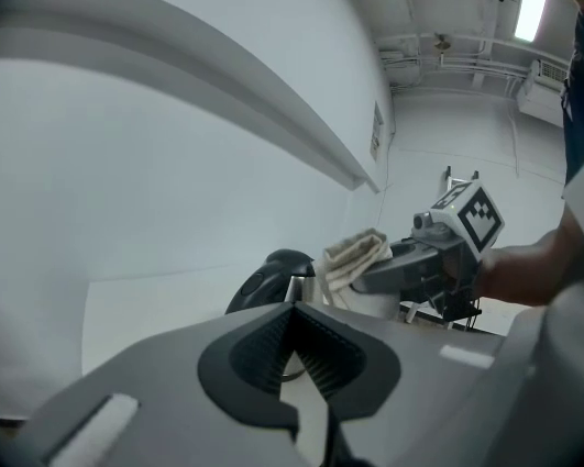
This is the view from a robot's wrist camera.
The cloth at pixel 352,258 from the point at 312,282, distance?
~7.7 cm
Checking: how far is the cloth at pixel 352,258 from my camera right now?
17.0 cm, roughly.
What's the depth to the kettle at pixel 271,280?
19.3 cm, roughly.
